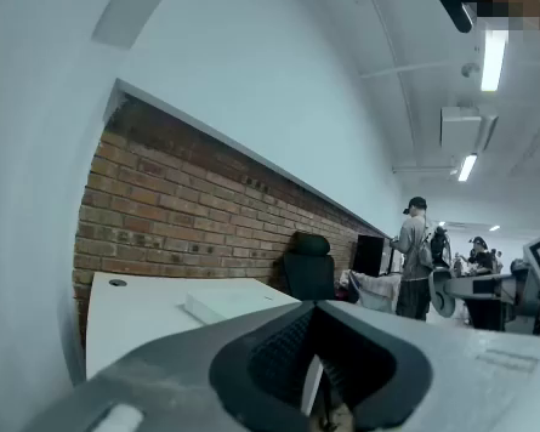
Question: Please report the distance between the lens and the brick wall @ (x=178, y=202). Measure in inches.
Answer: 31.9 in

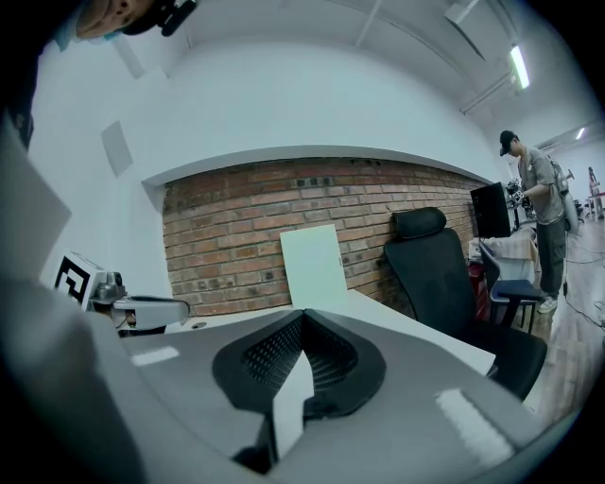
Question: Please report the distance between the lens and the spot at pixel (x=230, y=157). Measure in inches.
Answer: 19.9 in

